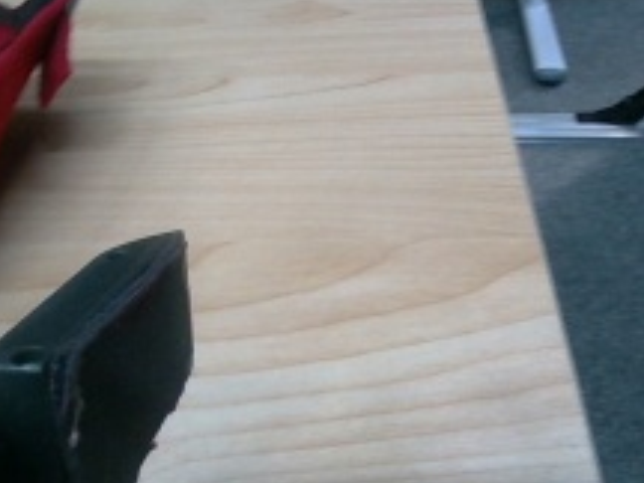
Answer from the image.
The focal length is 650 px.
Estimate, in the real 3D scene, the distance from the spot at (493, 135) to the spot at (639, 219).

~96.2 centimeters

I'd like the distance from the camera to the spot at (445, 22).

~28.9 centimeters

What's the distance to the spot at (195, 114) from the camera position?

~24.5 centimeters

Depth comparison between the spot at (117, 392) and the spot at (517, 186): which is farther?

the spot at (517, 186)

Say the depth of the spot at (493, 135).

~22.1 centimeters

Depth of the spot at (639, 219) from the viewer?

~105.5 centimeters

Could you work out the distance between the spot at (517, 186) and the spot at (117, 392)?

~15.4 centimeters

Where along the depth axis is the spot at (409, 156), counting from the camera?

~21.6 centimeters

